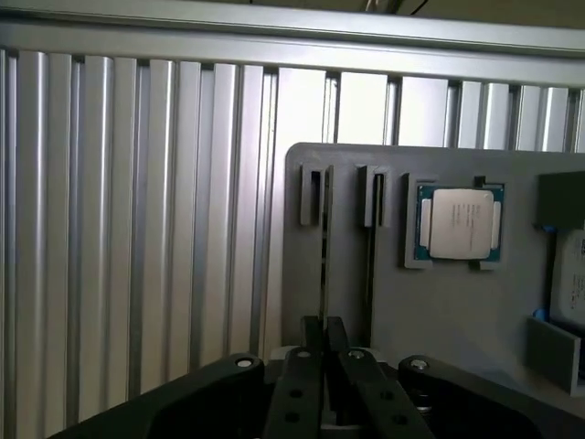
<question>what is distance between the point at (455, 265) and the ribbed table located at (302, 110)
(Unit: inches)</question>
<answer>Just about 5.4 in.</answer>
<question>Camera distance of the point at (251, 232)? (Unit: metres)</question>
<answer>Roughly 0.230 m.</answer>
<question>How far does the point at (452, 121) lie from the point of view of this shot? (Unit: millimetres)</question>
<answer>233 mm or so.</answer>
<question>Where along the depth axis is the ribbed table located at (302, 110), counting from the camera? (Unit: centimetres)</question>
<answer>Around 22.7 cm.</answer>
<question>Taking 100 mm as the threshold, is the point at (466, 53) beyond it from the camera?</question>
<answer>yes</answer>
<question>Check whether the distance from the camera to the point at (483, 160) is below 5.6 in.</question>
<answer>no</answer>
